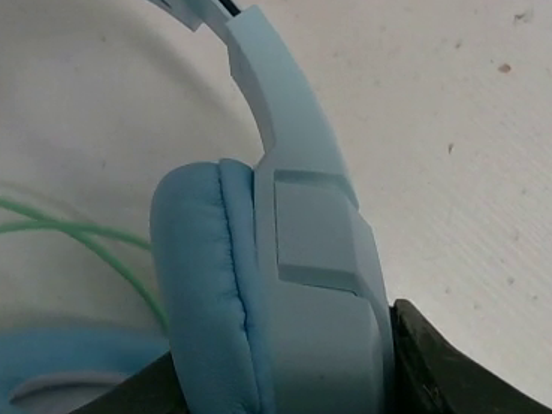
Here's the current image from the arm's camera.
Estimate the distance from the camera to the spot at x=521, y=266. Measure in inches. A rough figure will do.
10 inches.
How far does the spot at x=255, y=284 lie from the point of view of this shot? Measure in inches. A rough figure will do.
4 inches.
Estimate depth: the spot at x=63, y=172. Measure in inches. A rough figure will do.
10 inches.
Say how far the spot at x=521, y=266 is from the spot at x=177, y=265. Measure in inches. A rough figure will do.
8 inches.
What's the spatial distance between the spot at x=255, y=284 and the spot at x=63, y=172? Measure in inches. A rough figure will do.
7 inches.
